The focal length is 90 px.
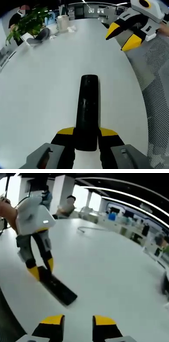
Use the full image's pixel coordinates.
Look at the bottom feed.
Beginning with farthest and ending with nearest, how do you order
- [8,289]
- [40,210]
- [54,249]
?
[54,249] → [8,289] → [40,210]

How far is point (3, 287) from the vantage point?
0.561 ft

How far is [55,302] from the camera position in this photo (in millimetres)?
189

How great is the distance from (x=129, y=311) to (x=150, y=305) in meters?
0.117

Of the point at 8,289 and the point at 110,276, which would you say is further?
the point at 110,276

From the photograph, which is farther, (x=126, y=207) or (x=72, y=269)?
(x=126, y=207)

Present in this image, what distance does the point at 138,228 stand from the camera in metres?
2.993

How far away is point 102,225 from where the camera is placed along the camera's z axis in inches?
102.41

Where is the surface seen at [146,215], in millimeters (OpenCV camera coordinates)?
(3248, -2370, 3716)

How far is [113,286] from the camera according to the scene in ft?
0.926

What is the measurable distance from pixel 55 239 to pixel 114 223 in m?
2.410

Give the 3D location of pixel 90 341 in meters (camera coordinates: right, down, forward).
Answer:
(0.017, 0.166, 0.127)

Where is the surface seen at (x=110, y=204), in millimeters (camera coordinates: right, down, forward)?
(1513, -3106, 4535)

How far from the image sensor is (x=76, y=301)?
0.680 feet

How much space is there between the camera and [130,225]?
3128mm

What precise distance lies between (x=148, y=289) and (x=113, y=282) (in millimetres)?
185

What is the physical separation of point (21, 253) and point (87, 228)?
0.757m

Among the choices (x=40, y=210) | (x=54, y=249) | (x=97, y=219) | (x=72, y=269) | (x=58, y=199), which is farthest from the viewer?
(x=58, y=199)

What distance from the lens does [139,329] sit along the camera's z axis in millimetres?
161

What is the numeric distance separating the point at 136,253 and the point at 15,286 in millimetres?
761

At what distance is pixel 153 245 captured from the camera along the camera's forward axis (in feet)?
6.640

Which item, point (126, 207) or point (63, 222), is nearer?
point (63, 222)

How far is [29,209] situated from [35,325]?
0.225m
